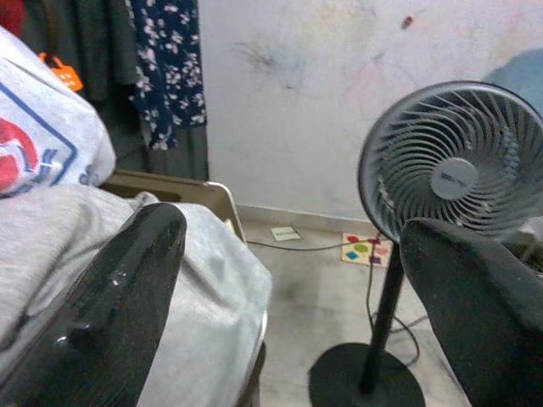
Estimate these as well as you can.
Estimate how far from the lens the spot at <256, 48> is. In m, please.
Approximately 1.233 meters
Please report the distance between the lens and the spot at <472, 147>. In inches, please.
Approximately 19.1 inches
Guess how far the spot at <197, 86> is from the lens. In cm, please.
Approximately 108.0 centimeters
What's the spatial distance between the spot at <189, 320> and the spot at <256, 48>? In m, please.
Approximately 1.190 meters
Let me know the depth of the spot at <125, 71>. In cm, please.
Approximately 75.5 centimeters
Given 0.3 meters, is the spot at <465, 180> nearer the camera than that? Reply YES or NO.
NO
